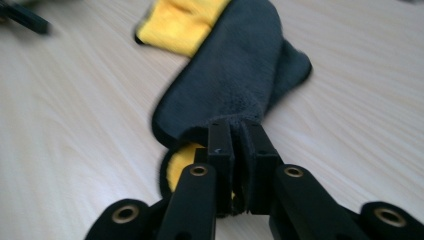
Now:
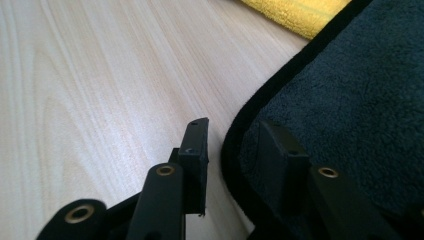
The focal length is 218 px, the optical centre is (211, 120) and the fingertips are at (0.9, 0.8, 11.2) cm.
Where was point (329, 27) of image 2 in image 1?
[200, 49]
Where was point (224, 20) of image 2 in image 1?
[146, 58]
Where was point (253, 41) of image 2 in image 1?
[163, 64]
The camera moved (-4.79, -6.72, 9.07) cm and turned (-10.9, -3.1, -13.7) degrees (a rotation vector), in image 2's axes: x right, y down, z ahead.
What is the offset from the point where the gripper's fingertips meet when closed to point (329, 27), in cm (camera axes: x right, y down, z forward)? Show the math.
Match in image 1: (200, 49)
Lens distortion: small
With the camera's turn undone = (200, 49) rotated by (10.9, 3.1, 13.7) degrees = (235, 1)
Parallax in x = 235 - 329 = -94 px
Pixels from centre = 235 - 211 = 24 px
Depth = (focal length * move right - pixels from centre * move ahead) / parallax = (218 * (-4.79) - 24 * 9.07) / (-94) = (-1044.22 - 217.68) / (-94) = -1261.9 / (-94) = 13.4 cm
Right of the camera: about 7.4 cm
Down from the camera: about -5.8 cm
From the fingertips = (right, down, depth) - fingertips = (7.4, -5.8, 13.4) - (0.9, 0.8, 11.2) = (6.5, -6.6, 2.2) cm
Is that point where the fingertips would close? no
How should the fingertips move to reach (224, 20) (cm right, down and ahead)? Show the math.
Match in image 1: (146, 58)
Lens distortion: small
With the camera's turn undone = (146, 58) rotated by (10.9, 3.1, 13.7) degrees = (176, -2)
Parallax in x = 176 - 224 = -48 px
Pixels from centre = 176 - 211 = -35 px
Depth = (focal length * move right - pixels from centre * move ahead) / parallax = (218 * (-4.79) - (-35) * 9.07) / (-48) = (-1044.22 - (-317.45)) / (-48) = -726.77 / (-48) = 15.1 cm
Right of the camera = (x - centre x) * depth / focal length = (224 - 211) * 15.1 / 218 = 0.9 cm
Down from the camera = (y - centre y) * depth / focal length = (20 - 120) * 15.1 / 218 = -6.9 cm
From the fingertips = (right, down, depth) - fingertips = (0.9, -6.9, 15.1) - (0.9, 0.8, 11.2) = (0.0, -7.7, 3.9) cm
Is that point where the fingertips would close? no
